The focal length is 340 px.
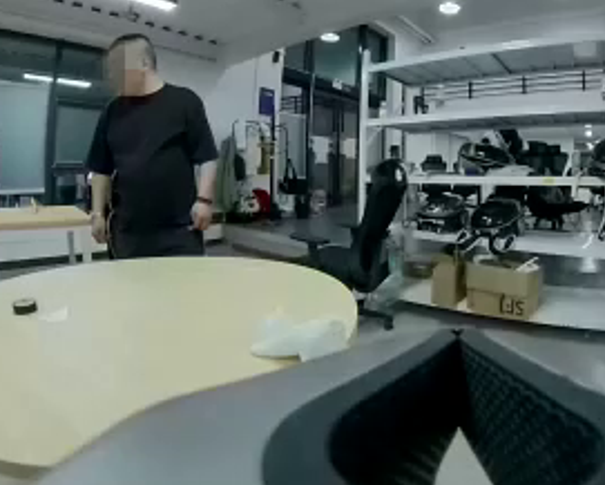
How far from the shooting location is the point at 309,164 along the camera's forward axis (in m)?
6.42

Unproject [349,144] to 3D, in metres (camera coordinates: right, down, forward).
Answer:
(0.872, -1.989, 6.811)

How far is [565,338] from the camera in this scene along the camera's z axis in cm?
152.8

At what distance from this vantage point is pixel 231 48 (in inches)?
185.30

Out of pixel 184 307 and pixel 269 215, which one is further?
pixel 269 215

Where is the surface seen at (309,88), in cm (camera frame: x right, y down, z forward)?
(-2.5, -283.8, 615.9)

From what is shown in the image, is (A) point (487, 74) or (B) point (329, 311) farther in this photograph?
(A) point (487, 74)

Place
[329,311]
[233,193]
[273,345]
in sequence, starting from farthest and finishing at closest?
[233,193] → [329,311] → [273,345]

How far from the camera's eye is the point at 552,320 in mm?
1579

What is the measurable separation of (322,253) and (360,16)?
251.0 cm

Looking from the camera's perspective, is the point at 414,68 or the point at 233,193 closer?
the point at 414,68

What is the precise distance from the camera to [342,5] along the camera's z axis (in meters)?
3.10

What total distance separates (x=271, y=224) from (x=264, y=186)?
607 millimetres

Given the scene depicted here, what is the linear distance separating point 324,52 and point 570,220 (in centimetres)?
543.0

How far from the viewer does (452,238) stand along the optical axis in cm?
206.4

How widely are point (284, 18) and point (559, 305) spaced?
3857 millimetres

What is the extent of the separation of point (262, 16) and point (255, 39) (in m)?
0.61

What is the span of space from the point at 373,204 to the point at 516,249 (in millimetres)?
904

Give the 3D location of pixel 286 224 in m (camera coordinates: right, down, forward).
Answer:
(-0.238, -0.268, 5.445)

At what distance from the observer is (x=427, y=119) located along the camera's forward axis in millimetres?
2064

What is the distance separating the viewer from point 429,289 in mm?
2430

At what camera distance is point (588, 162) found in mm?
1341

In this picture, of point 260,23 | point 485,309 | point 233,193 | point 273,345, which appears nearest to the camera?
point 273,345
